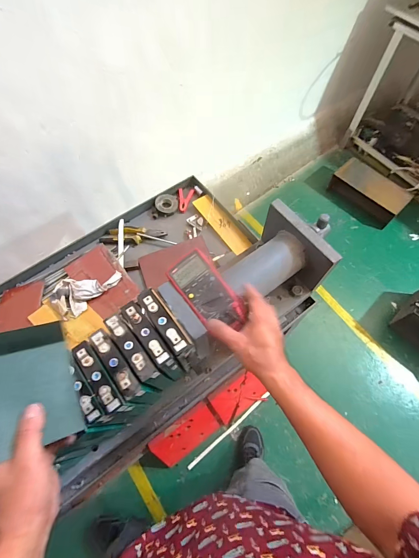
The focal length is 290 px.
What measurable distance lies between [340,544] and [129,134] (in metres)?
1.443

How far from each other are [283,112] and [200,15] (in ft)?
2.471

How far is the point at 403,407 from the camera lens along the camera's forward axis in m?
1.385

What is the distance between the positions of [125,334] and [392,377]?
144.5cm

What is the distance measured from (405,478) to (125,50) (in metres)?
1.413

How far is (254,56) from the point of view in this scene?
1.419 meters

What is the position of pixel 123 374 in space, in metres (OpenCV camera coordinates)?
(-0.146, 0.161, 0.492)

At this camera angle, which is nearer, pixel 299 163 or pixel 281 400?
pixel 281 400

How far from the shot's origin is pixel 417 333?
1.390 meters

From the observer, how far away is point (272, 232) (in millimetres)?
726

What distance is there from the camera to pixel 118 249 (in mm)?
915

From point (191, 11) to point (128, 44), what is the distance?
30.0cm

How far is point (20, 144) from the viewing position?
3.487ft

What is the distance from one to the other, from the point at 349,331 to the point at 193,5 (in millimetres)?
1598

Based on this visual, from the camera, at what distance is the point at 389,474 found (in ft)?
1.105

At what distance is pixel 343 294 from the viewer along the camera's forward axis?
1.650 metres

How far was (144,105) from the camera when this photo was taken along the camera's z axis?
1264 mm

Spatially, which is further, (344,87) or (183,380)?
(344,87)

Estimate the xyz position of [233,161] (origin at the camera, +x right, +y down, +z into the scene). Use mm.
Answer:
(145, -714, 1757)

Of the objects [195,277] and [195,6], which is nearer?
[195,277]

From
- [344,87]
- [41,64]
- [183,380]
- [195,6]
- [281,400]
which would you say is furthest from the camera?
[344,87]

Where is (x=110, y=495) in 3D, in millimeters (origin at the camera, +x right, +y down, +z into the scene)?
(-430, 946, 1266)

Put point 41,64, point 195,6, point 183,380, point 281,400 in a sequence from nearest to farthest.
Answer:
point 281,400
point 183,380
point 41,64
point 195,6
